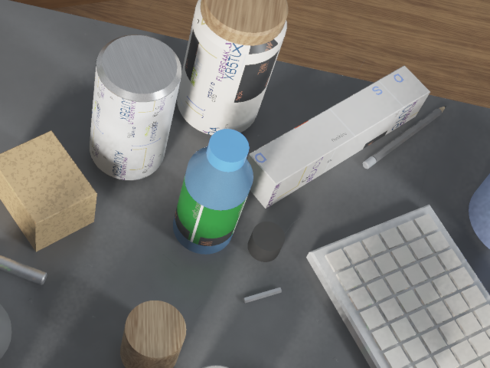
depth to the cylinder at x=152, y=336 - 64.3 cm
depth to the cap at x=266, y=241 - 73.4 cm
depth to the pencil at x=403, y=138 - 83.9 cm
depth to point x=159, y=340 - 64.3 cm
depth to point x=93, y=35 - 84.1 cm
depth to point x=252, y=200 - 77.8 cm
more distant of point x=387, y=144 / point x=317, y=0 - Point x=317, y=0
